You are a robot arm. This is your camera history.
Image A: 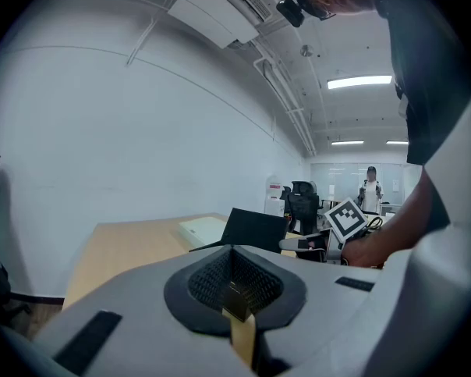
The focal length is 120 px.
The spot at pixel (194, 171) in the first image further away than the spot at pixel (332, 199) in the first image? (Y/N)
N
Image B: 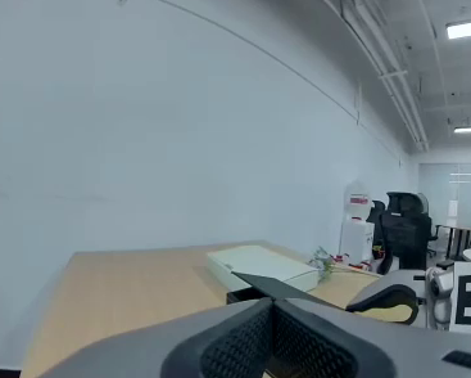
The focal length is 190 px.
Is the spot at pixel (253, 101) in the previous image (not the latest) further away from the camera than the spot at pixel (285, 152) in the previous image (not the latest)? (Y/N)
N
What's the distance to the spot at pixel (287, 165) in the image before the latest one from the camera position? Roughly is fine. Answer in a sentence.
It's 10 ft away.
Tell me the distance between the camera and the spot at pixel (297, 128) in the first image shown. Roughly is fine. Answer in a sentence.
It's about 9 ft away.
